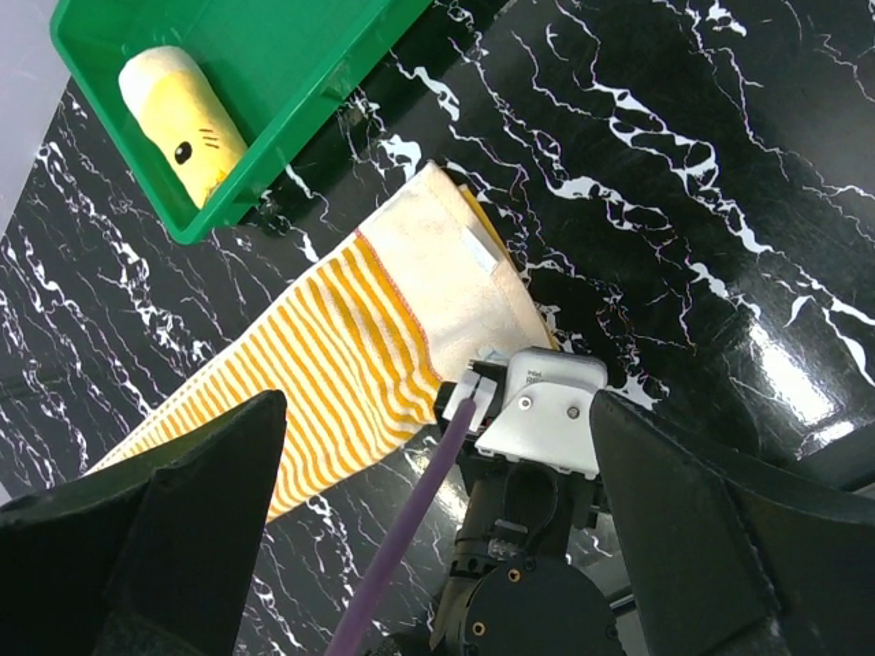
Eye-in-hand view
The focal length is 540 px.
how far left or right do the fingers have to go to be in line with the fluffy striped towel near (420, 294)
(in millimetres)
=> 15 millimetres left, approximately.
What's the remaining forward stroke to the green tray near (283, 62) in millimetres?
=> Around 386 millimetres forward.
Is the green tray positioned to the left or right of the gripper in this frame?
=> Pretty sure it's left.
